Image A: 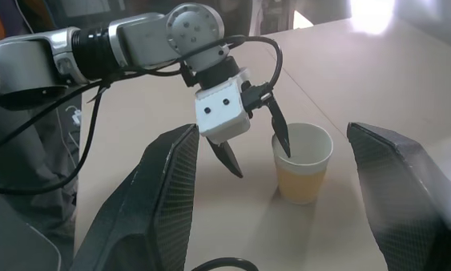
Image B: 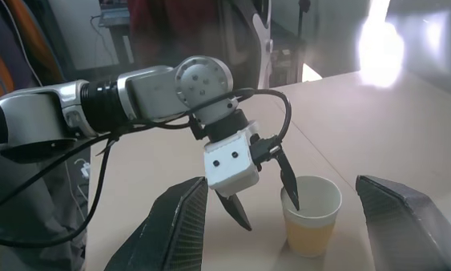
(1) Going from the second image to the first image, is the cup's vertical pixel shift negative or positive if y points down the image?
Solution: negative
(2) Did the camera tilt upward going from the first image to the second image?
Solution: yes
